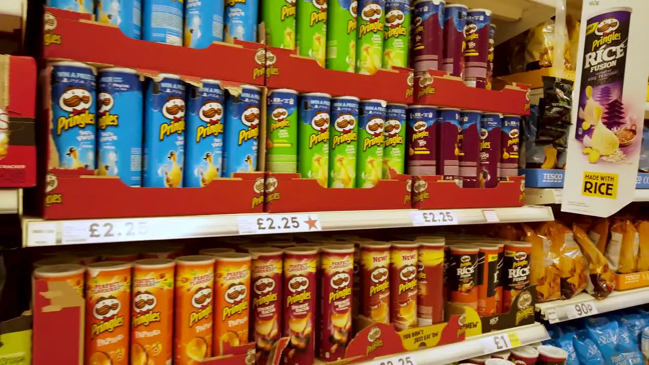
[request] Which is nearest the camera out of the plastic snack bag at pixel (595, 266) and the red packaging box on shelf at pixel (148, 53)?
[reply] the red packaging box on shelf
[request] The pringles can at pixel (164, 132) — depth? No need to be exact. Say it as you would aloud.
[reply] forty-four inches
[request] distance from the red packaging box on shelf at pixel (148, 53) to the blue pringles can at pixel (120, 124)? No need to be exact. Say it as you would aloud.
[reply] five inches
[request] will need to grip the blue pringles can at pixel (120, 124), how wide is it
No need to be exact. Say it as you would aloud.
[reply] three inches
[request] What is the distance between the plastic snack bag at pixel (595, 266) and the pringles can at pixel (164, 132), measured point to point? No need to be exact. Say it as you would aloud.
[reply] fifty inches
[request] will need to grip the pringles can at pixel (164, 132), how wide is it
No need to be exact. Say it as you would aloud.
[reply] three inches
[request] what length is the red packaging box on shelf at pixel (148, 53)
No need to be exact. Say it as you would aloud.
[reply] fifteen inches
